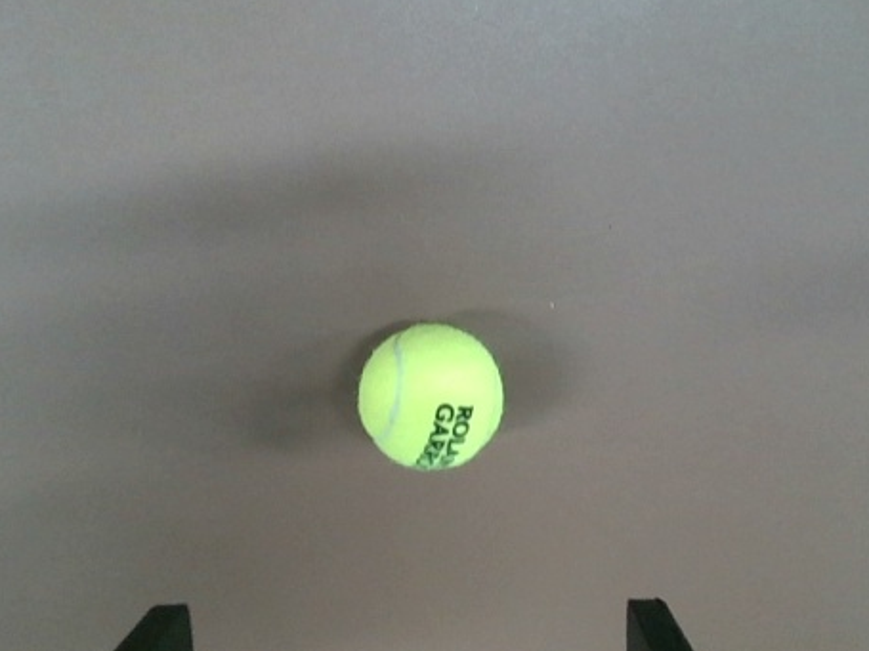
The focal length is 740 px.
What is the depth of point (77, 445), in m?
0.391
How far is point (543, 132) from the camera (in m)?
0.338
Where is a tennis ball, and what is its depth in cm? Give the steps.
Location: (430, 396)
Opposite edges: (430, 323), (430, 468)
Apparent span = 468 - 323 = 145 px
Real span ≈ 6.6 cm
Depth = focal length · real span / apparent span = 740 · 6.6 / 145 = 33.7 cm
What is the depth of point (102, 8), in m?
0.316
